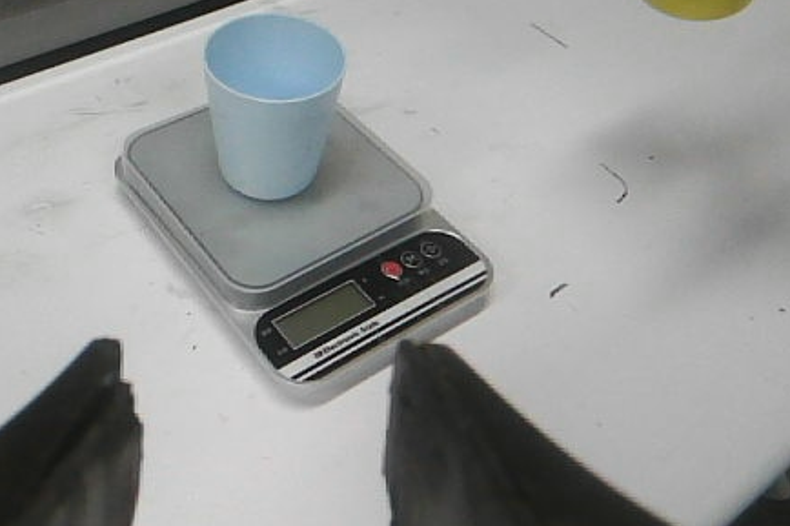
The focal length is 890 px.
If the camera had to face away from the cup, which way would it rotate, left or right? right
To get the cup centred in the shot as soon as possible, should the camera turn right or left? left
